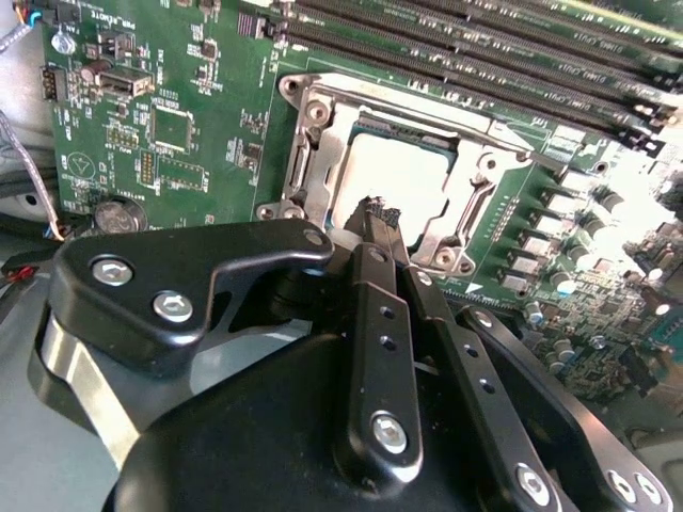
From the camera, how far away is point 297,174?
0.172 meters

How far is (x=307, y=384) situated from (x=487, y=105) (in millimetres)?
128

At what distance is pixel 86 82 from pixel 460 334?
0.169m

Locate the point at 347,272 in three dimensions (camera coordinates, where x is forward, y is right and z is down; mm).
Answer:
(115, 2, 5)

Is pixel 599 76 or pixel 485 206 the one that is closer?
pixel 599 76

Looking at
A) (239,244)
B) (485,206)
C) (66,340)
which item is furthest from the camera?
(485,206)

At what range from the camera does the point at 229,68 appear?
0.159 meters

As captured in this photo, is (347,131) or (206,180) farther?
(206,180)

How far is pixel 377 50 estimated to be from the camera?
14.7cm

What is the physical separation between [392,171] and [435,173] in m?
0.017

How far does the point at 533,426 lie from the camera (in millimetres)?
97

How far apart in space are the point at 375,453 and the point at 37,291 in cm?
20.8

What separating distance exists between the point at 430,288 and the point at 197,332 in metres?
0.073

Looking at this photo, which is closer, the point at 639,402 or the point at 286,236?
the point at 286,236

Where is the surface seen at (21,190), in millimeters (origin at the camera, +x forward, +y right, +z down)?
(206, -157, -31)

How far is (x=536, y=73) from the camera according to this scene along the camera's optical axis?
0.482ft

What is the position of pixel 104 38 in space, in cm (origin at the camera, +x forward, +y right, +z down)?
(14.8, -8.4, -7.6)

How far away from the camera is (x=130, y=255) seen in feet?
0.258

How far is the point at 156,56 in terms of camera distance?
0.158 meters

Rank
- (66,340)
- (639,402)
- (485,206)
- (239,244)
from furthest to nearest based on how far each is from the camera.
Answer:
(639,402)
(485,206)
(239,244)
(66,340)

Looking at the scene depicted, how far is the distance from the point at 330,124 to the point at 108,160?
0.100m

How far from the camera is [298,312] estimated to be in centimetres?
11.2

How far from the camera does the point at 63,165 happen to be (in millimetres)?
187
